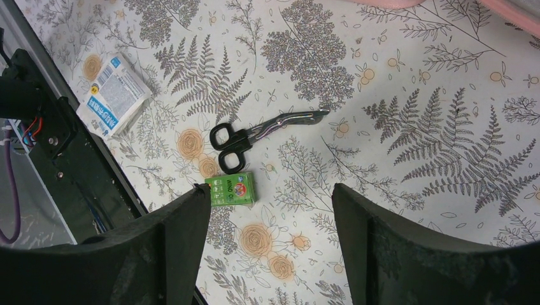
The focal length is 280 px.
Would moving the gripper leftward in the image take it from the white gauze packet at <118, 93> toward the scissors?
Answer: No
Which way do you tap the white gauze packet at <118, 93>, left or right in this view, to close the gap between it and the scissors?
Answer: Right
